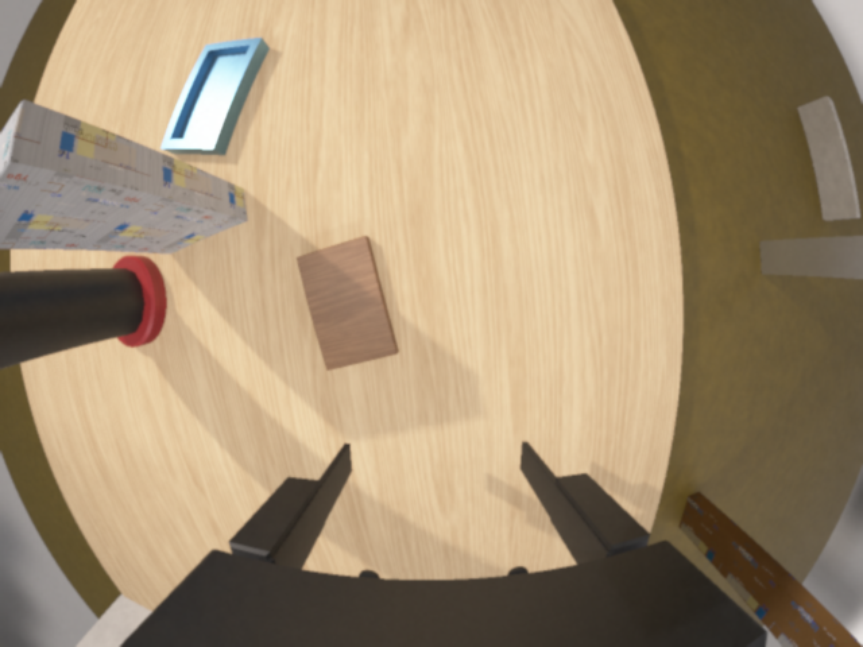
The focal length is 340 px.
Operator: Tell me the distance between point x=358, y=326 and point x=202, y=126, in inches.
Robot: About 9.4 in.
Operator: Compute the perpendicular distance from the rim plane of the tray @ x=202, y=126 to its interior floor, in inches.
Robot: About 0.4 in.
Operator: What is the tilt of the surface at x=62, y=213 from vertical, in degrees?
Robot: About 0°.
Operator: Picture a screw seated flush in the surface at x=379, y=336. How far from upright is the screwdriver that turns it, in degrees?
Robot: About 0°.
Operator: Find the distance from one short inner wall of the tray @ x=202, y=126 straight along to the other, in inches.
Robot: About 3.9 in.
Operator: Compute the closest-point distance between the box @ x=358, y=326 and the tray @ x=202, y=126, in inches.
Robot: About 5.0 in.
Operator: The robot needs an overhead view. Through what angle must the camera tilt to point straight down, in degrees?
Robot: About 7°.
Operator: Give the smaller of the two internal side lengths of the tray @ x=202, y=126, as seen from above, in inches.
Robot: About 2.1 in.
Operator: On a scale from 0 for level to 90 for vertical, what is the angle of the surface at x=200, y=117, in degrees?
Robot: About 0°.
